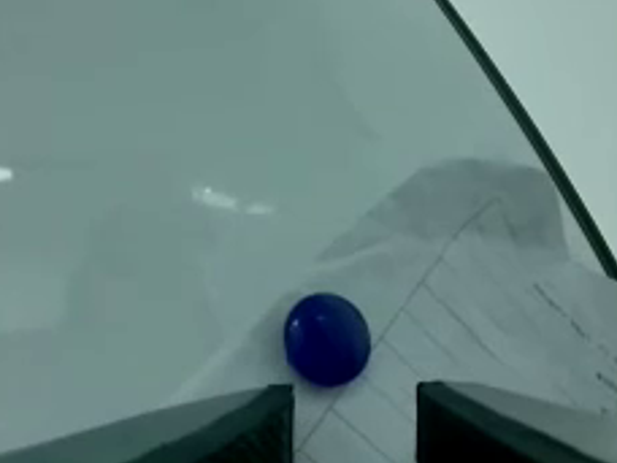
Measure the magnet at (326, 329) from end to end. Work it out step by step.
True span ~ 2.9 cm
Opposite edges: (326, 293), (326, 388)
Apparent span = 388 - 293 = 95 px
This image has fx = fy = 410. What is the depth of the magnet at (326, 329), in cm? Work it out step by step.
Depth = focal length * true span / apparent span = 410 * 2.9 / 95 = 12.5 cm
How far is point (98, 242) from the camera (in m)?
0.108
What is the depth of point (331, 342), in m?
0.119
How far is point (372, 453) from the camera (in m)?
0.114
